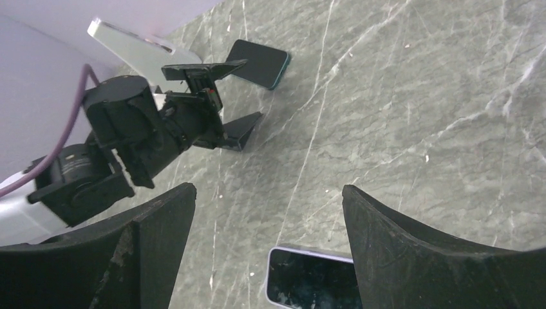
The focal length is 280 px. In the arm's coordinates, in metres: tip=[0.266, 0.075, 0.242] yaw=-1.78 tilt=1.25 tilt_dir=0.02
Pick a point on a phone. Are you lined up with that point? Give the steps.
Phone: at (262, 71)
Spot straight below the gripper: (386, 217)
Offset right in the picture ≈ -0.180 m
Offset up in the picture ≈ 0.262 m
Picture right, in the arm's axes = (cos(yaw), sin(yaw)) = (cos(-1.78), sin(-1.78)) = (-0.208, -0.978)
Picture up, in the arm's axes = (-sin(yaw), cos(yaw)) = (0.978, -0.208)
Move = offset right × picture right + offset up × picture up = -0.180 × (-0.208, -0.978) + 0.262 × (0.978, -0.208) = (0.294, 0.122) m
New position = tip + move = (0.266, 0.075) + (0.294, 0.122) = (0.560, 0.197) m
Length of the move = √(0.294² + 0.122²) = 0.318 m
Lined up (within 0.02 m)? 0.318 ≥ 0.02, so no
